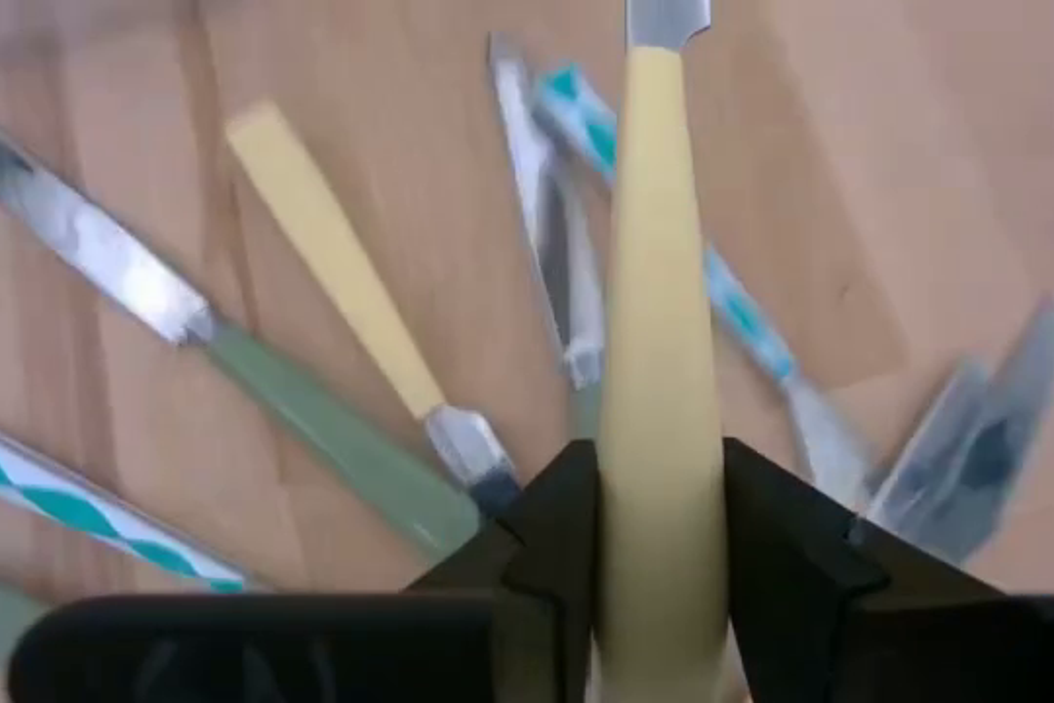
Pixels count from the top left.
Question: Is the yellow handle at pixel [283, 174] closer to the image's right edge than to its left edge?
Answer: no

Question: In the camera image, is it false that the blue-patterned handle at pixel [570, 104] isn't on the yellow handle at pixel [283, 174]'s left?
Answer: no

